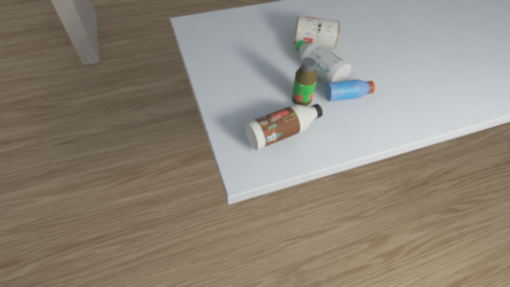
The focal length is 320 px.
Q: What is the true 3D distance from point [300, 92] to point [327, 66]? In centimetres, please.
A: 10.1 cm.
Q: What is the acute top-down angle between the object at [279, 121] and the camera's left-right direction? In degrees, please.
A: 28°.
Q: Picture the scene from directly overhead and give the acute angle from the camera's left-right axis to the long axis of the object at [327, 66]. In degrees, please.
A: 53°.
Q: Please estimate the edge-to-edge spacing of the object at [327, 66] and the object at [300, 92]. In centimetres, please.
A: 4.6 cm.
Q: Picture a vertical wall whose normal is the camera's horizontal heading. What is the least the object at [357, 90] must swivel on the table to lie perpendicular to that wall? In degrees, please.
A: 78°.
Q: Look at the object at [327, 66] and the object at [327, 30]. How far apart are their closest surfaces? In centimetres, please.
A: 0.7 cm.
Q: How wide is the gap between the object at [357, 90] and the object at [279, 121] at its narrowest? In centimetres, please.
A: 5.2 cm.
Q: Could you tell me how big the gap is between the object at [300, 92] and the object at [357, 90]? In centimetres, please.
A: 3.3 cm.
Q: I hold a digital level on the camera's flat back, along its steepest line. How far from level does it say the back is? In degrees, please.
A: 38°.
